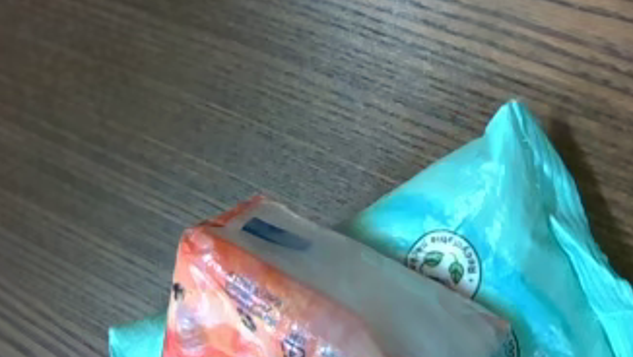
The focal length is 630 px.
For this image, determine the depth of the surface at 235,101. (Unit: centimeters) Roughly 16.5cm.
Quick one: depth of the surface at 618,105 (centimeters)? Roughly 12.0cm.
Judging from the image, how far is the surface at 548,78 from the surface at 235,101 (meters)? Roughly 0.078m.
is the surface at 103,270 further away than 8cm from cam Yes.
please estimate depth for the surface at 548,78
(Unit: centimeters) Roughly 12.6cm.
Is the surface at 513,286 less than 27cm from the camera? Yes.
